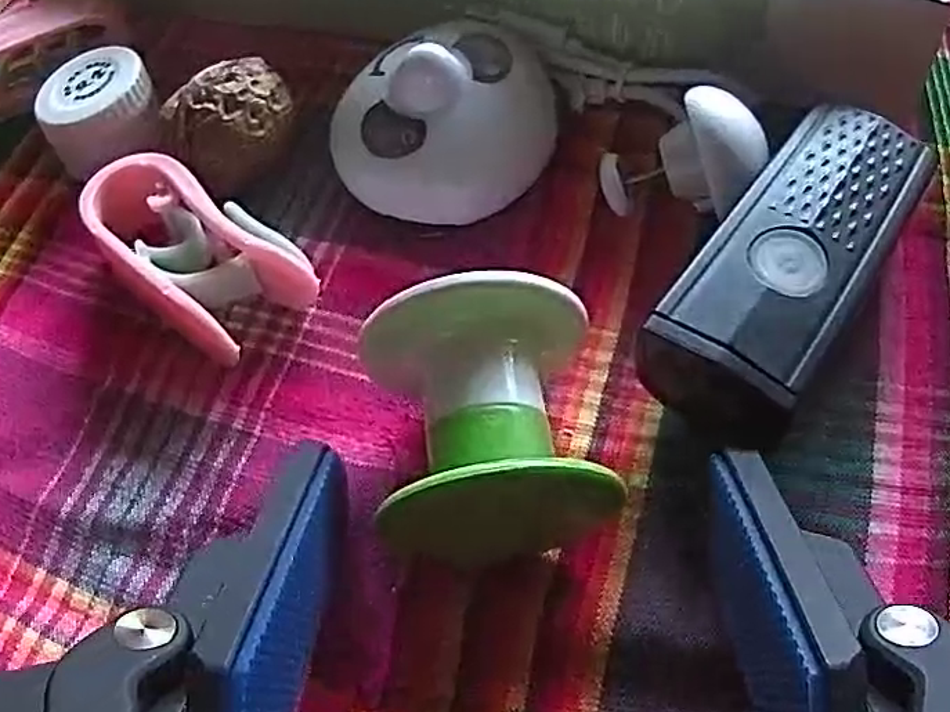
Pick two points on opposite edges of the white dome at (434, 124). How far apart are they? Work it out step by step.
Physical span ~ 4.4 cm
Opposite edges: (331, 124), (559, 124)
Apparent span = 559 - 331 = 228 px
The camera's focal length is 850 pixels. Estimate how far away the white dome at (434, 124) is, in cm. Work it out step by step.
Depth = focal length * physical span / apparent span = 850 * 4.4 / 228 = 16.4 cm
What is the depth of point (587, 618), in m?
0.114
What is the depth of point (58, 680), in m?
0.064
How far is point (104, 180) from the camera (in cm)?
15.0
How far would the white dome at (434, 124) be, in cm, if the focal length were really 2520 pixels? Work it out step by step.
Depth = focal length * physical span / apparent span = 2520 * 4.4 / 228 = 48.6 cm
